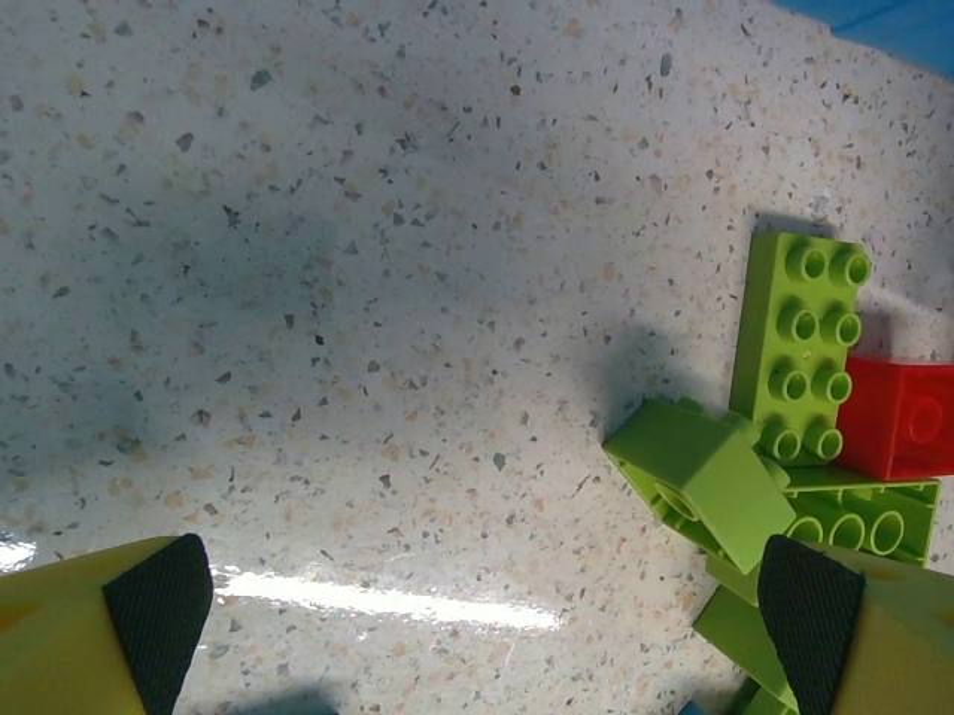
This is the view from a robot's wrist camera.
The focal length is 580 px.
Q: Would you say the claw sits to the left of the red lego at x=896, y=420? True or false?
A: true
Q: Quick question: if the gripper goes left, does it move away from the green brick at x=799, y=328? True or false?
A: true
